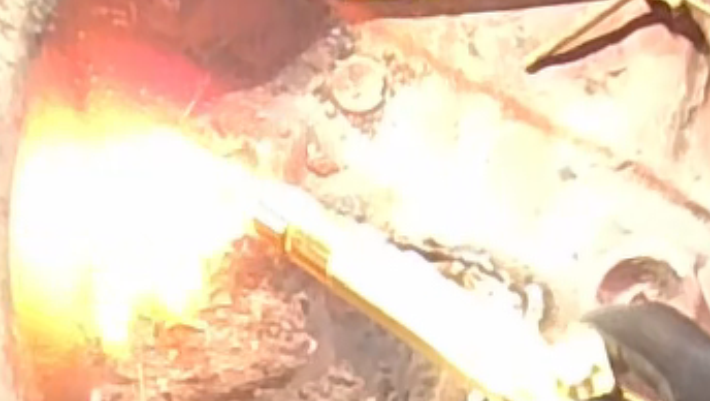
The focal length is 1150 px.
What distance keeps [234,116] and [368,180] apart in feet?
0.268

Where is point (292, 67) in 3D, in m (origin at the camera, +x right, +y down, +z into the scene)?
(-0.035, -0.075, 0.652)

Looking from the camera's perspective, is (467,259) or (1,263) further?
(467,259)

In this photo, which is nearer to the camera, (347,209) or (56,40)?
(56,40)

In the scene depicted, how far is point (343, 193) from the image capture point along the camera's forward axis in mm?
633

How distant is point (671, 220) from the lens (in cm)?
57.8

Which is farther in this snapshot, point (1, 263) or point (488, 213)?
point (488, 213)

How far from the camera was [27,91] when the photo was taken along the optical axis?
1.737 feet

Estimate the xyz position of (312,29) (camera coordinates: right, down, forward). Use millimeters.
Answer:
(-24, -97, 663)

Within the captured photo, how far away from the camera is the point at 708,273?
57.4 cm

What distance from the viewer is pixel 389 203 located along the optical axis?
2.057 feet

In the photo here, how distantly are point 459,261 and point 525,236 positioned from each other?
0.037 m

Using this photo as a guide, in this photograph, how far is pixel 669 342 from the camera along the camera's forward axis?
0.342 metres

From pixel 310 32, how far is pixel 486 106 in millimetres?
112

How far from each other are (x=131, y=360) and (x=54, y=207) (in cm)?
8.8

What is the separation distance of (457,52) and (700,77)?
0.439ft

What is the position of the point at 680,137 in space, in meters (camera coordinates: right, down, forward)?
(0.170, -0.033, 0.588)

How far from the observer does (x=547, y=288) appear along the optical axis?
58.7 cm

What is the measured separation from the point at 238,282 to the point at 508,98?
0.177 meters

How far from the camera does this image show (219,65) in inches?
25.56

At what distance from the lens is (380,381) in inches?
24.47
